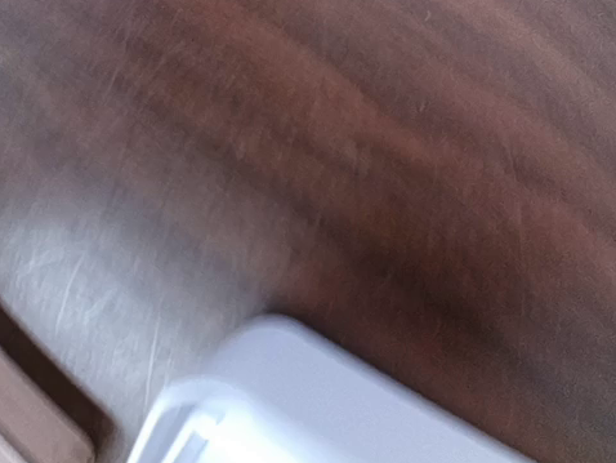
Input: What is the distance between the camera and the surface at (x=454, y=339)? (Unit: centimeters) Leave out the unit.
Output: 10
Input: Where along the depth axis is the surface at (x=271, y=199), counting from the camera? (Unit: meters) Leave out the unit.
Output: 0.10
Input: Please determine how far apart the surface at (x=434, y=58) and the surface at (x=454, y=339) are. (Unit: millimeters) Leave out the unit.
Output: 65
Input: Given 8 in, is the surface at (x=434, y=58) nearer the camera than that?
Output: Yes
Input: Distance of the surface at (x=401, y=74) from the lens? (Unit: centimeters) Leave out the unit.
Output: 9
